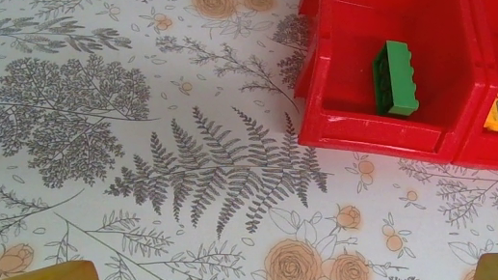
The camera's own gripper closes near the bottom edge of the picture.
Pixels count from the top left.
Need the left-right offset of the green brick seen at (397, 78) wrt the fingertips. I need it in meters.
0.093 meters to the right

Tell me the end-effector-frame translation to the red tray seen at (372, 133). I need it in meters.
0.065 meters to the right, 0.043 meters down and 0.176 meters forward

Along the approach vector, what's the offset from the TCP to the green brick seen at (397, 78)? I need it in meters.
0.223 meters

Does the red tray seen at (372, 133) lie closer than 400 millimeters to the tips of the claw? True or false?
True

